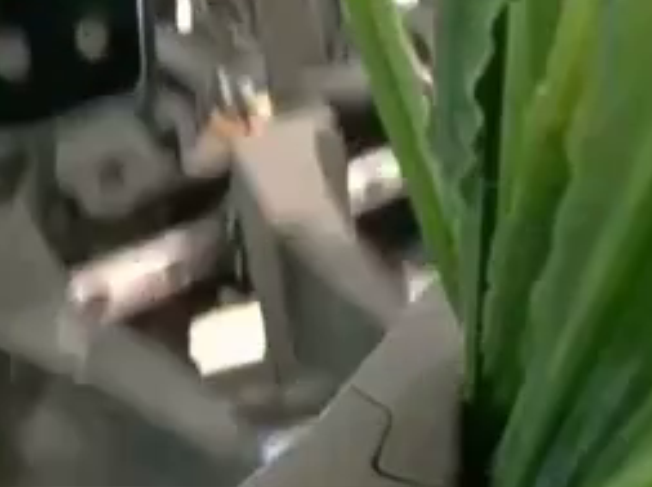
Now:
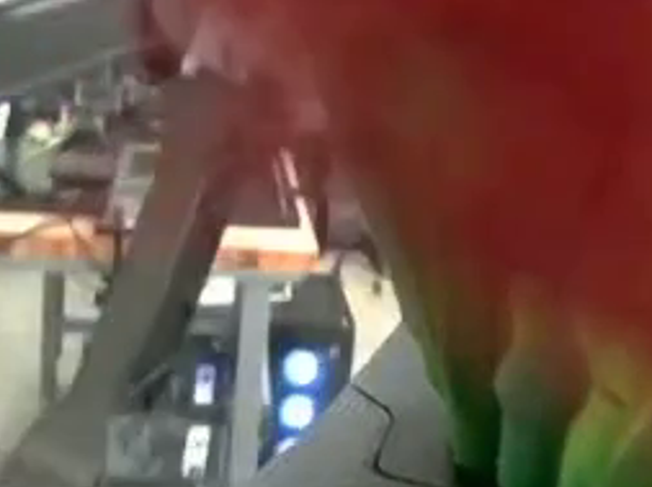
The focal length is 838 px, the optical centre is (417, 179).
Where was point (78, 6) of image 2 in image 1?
out of view
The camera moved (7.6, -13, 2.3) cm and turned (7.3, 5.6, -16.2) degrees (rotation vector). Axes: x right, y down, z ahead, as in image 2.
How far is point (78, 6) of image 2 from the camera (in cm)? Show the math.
Match in image 1: out of view, so can't triangulate
Estimated depth ~ 38.0 cm
